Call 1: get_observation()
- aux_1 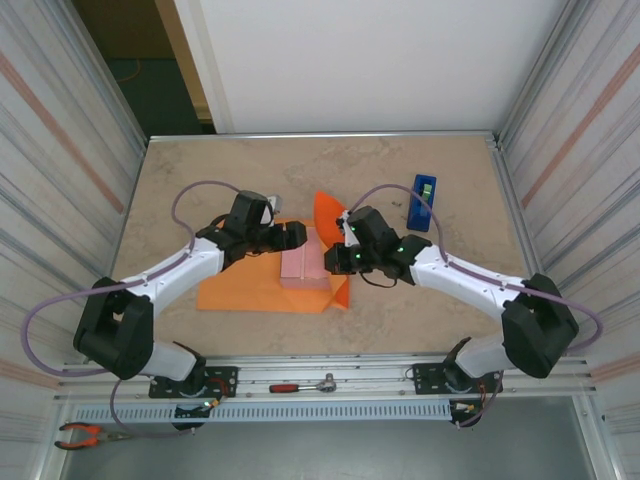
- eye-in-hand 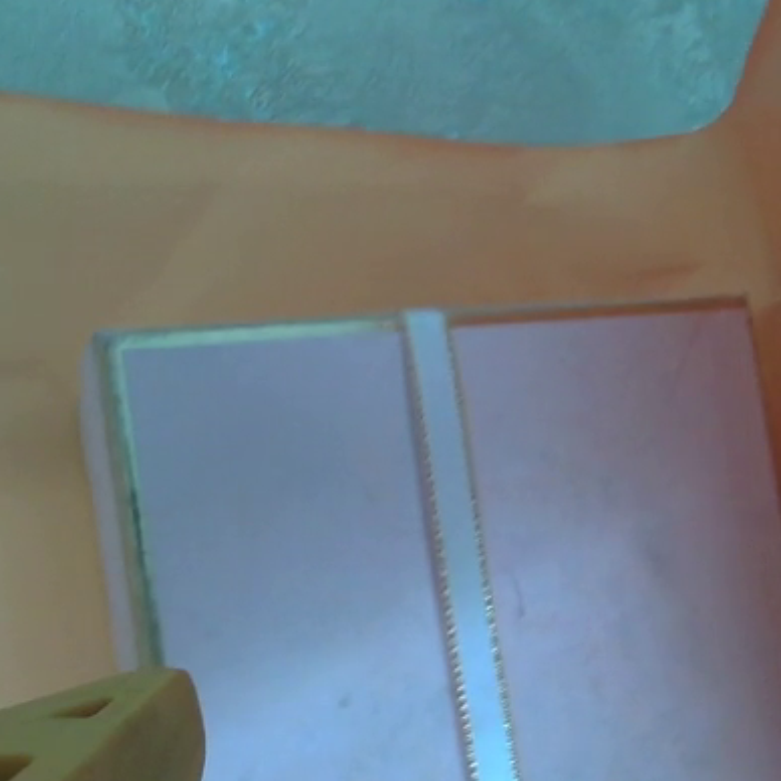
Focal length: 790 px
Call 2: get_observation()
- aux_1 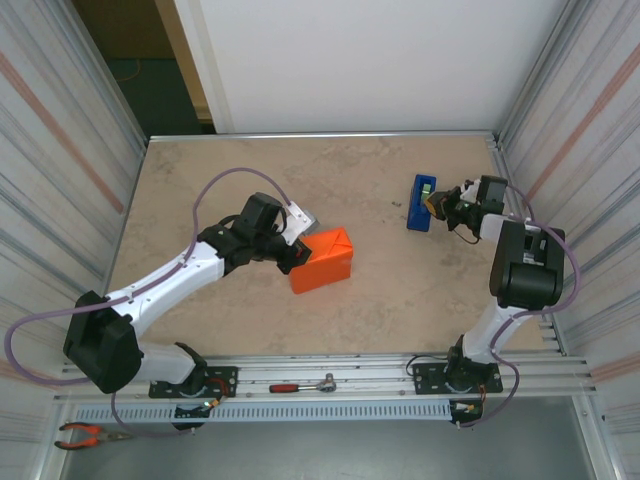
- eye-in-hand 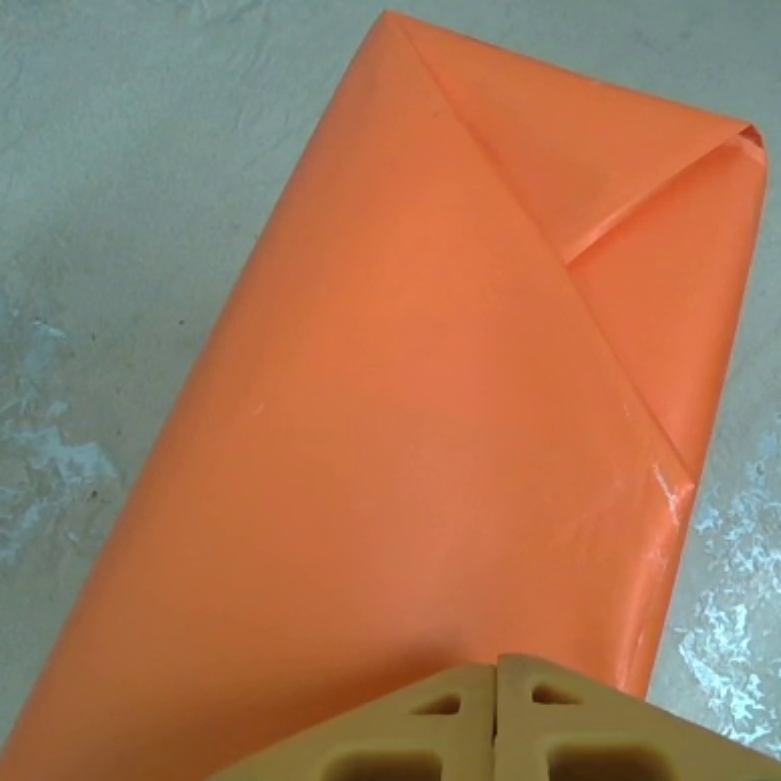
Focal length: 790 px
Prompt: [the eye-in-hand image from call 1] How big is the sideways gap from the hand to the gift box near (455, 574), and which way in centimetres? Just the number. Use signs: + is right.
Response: -0.7

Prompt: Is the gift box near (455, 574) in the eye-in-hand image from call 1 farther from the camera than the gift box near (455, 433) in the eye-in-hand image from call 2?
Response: Yes

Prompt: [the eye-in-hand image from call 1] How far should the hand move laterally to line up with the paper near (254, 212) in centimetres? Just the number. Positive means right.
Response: -6.3

